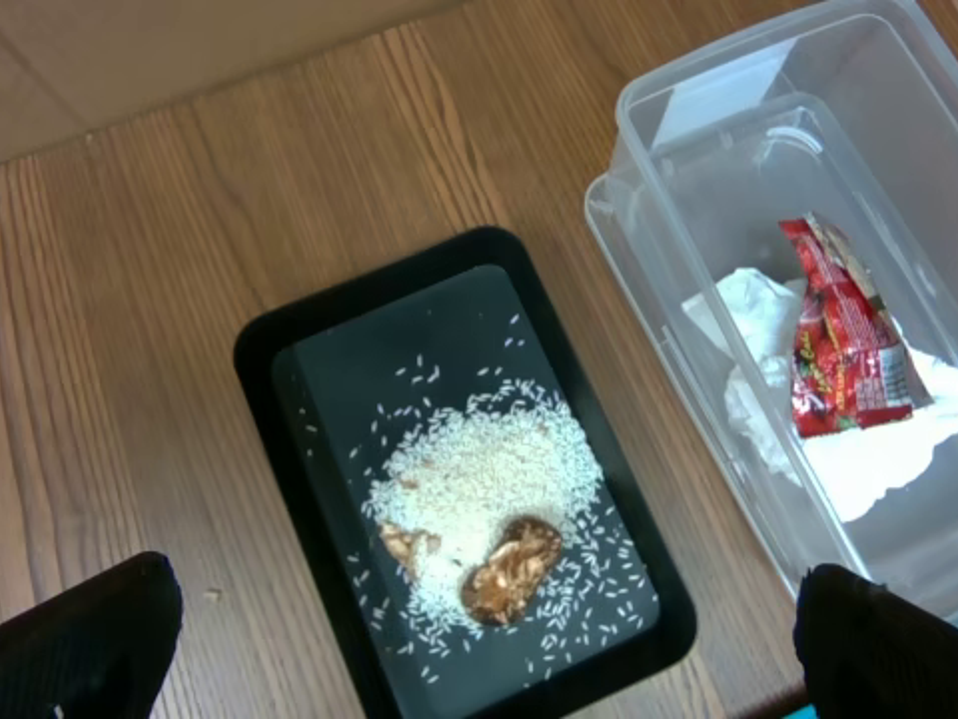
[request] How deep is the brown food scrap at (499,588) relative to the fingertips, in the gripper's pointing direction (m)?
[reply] 0.212 metres or so.
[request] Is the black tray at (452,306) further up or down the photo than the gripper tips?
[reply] In the photo, the black tray at (452,306) appears further up.
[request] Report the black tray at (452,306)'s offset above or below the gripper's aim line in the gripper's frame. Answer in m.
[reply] Shift 0.081 metres down.
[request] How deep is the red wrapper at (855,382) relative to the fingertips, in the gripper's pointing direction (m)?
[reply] 0.248 metres or so.
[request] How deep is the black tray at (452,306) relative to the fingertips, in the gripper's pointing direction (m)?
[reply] 0.325 metres or so.
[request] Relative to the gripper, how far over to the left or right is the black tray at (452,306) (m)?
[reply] Roughly 0.026 metres left.
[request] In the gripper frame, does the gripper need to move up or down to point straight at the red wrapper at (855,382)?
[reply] The gripper should go down.
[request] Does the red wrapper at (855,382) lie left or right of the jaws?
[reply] Right, I think.
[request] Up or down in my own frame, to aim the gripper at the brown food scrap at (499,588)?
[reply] Shift down.
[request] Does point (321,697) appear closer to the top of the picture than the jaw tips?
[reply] No.
